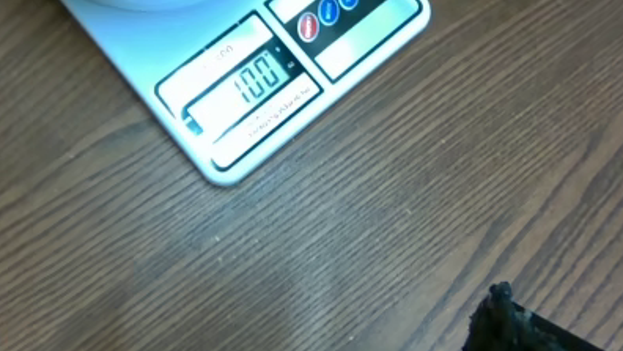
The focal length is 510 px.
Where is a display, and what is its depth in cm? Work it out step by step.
Position in the image: (260, 76)
Edges: (199, 125), (279, 61)
Span in the image = √((279 − 199)² + (125 − 61)²) = 102 px
Physical span ≈ 5.2 cm
Distance = focal length × physical span ÷ span in the image = 510 × 5.2 ÷ 102 = 26.0 cm
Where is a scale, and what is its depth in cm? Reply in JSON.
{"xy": [239, 46], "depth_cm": 26.1}
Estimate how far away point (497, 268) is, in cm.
25.3
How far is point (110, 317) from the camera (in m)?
0.248
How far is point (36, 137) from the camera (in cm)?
27.1
